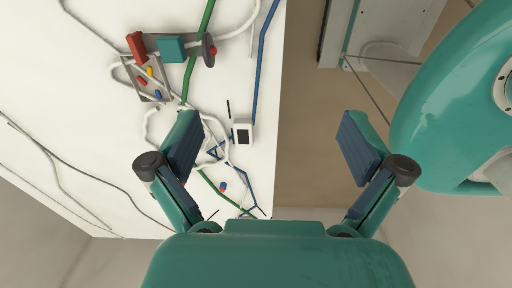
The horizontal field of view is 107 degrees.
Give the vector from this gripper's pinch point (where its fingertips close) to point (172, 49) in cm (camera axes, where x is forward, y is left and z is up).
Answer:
(27.5, 18.9, 18.9)

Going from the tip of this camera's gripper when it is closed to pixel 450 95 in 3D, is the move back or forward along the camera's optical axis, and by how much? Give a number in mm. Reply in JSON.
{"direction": "forward", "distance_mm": 169}

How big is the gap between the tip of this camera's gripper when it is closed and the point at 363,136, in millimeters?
59

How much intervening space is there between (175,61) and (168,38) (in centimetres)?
4.6

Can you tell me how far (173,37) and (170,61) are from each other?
0.164 feet

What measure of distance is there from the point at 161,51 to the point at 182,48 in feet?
0.15

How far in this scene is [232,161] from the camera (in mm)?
733

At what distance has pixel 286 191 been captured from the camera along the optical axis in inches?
84.99

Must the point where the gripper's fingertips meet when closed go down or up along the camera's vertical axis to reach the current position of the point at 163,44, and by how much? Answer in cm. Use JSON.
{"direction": "up", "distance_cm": 19.6}

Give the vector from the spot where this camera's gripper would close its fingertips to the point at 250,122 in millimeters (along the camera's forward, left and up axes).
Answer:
(436, 26, 50)

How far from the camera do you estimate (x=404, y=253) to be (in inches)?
71.77

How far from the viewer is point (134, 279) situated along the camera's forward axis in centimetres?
186.6

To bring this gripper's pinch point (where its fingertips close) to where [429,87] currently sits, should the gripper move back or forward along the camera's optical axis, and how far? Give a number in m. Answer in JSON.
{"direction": "forward", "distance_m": 0.180}

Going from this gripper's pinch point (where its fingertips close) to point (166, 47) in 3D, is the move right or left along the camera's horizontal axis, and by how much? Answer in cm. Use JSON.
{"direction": "left", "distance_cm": 20.1}

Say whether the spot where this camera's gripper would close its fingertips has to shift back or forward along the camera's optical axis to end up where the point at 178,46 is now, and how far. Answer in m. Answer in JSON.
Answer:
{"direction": "forward", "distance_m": 0.271}

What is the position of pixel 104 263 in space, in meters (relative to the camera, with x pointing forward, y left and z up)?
(1.975, 1.568, -1.237)

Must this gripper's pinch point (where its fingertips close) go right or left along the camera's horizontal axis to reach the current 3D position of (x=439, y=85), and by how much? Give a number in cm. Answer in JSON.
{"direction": "right", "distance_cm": 28.2}

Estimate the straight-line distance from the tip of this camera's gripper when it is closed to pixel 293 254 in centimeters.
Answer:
9.6

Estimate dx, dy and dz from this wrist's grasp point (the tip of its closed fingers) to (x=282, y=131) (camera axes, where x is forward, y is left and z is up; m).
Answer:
(1.434, -0.208, 0.088)

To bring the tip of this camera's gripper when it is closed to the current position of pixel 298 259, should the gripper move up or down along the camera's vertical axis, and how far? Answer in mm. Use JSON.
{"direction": "down", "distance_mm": 44}
